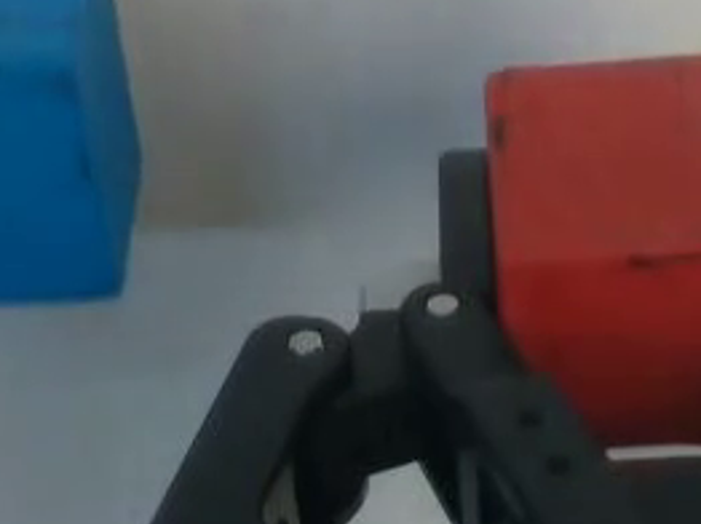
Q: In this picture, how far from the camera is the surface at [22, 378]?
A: about 0.373 meters
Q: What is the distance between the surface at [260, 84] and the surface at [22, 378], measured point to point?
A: about 0.093 meters
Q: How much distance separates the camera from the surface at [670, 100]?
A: about 0.210 meters
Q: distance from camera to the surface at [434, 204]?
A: about 0.348 meters
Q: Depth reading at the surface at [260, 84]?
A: about 0.331 meters
